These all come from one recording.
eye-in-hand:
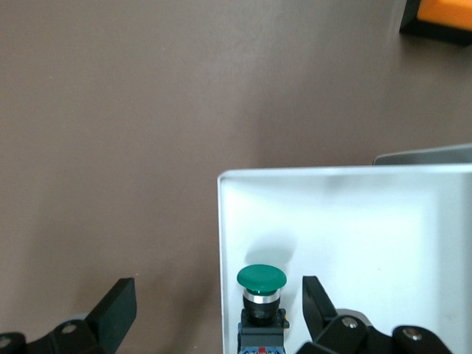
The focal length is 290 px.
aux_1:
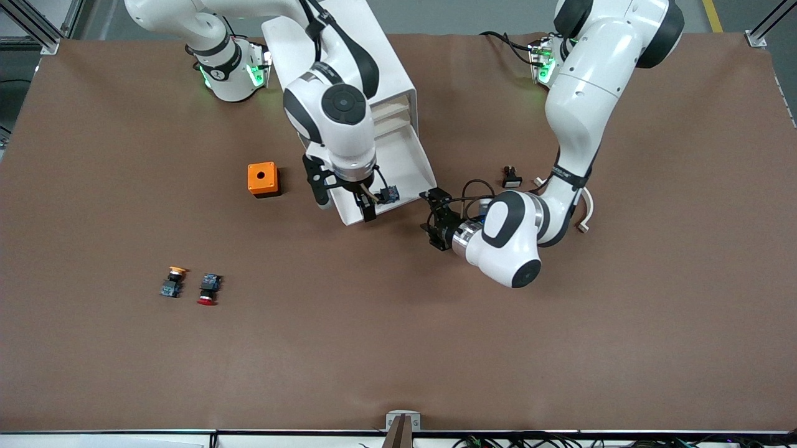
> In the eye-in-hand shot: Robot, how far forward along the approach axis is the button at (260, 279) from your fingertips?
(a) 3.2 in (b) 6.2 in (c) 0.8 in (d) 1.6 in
(d) 1.6 in
